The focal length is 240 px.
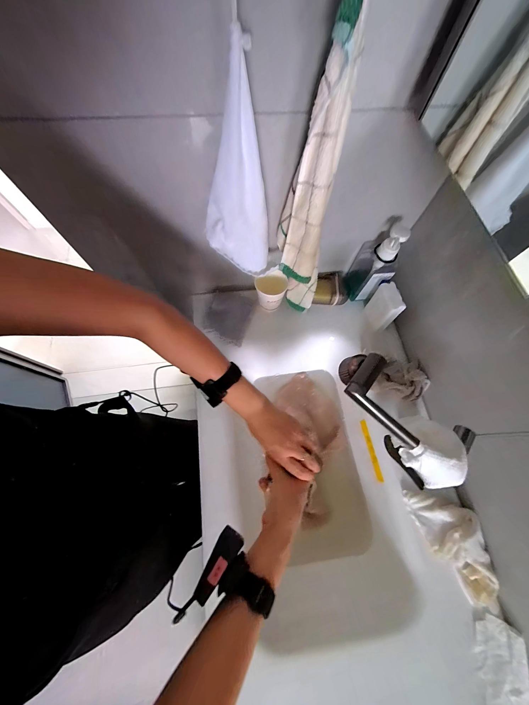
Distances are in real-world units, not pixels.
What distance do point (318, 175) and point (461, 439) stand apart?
0.416m

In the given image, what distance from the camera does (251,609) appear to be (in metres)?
0.268

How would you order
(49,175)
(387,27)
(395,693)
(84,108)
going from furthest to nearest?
(395,693), (49,175), (84,108), (387,27)

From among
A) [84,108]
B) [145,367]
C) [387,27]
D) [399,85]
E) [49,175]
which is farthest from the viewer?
[145,367]

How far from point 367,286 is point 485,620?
0.607m

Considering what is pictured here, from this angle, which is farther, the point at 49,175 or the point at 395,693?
the point at 395,693

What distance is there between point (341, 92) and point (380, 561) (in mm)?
679

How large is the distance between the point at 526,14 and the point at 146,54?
381mm

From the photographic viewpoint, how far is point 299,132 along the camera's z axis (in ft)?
1.024

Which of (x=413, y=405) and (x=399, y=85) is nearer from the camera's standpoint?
(x=399, y=85)

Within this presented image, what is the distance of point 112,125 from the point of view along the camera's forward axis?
0.284 meters

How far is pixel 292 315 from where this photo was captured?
23.56 inches

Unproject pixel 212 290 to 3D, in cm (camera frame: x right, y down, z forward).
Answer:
(-12.5, -15.1, 59.3)

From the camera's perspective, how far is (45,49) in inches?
7.72

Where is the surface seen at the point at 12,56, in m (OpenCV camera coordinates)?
(-0.213, -0.250, 0.206)

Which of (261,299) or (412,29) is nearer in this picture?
(412,29)

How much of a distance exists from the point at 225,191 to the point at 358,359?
0.998ft

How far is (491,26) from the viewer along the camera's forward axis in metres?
0.254

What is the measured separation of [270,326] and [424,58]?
0.458 metres

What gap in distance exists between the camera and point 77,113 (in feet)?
0.875

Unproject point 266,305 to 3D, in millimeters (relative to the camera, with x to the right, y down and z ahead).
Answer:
(4, -106, 556)

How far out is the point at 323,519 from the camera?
1.738 feet

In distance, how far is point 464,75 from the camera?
0.950 ft
